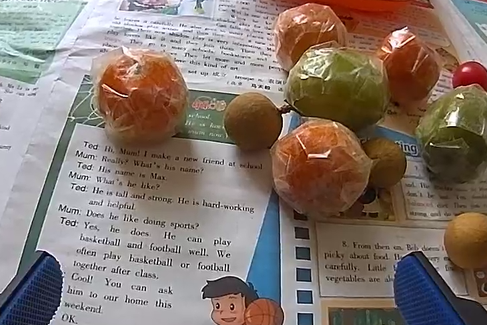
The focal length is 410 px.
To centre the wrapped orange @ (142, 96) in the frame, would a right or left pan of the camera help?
left
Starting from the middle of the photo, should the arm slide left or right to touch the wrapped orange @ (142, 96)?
left
